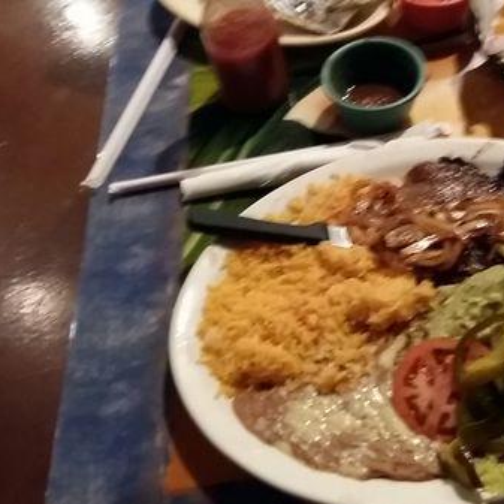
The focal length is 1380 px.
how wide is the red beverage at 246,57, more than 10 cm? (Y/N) N
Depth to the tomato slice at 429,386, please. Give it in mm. 874 mm
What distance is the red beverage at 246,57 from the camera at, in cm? 104.3 cm
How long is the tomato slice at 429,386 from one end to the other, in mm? 61 mm
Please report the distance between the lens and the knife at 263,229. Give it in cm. 94.5 cm
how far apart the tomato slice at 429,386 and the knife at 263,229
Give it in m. 0.166 m
